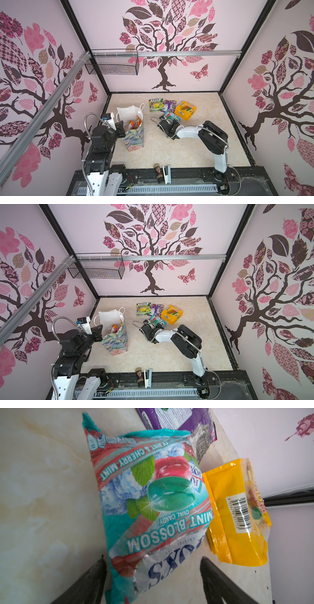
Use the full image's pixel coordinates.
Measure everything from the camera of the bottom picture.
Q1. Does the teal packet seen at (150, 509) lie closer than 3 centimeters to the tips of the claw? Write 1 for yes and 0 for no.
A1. 0

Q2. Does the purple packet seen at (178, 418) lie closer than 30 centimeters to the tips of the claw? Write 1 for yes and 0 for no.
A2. 1

